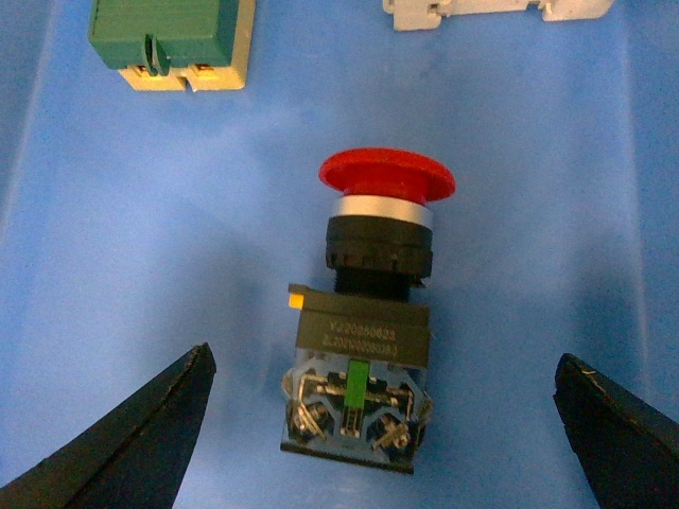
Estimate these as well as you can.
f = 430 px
Gripper needs to face the button at x=366, y=319. What's the shift across and up/down? -> The offset is 0.1 inches to the left and 0.2 inches up.
How far is the fingertip position from the blue tray at x=118, y=244? -> About 4.0 inches straight-line.
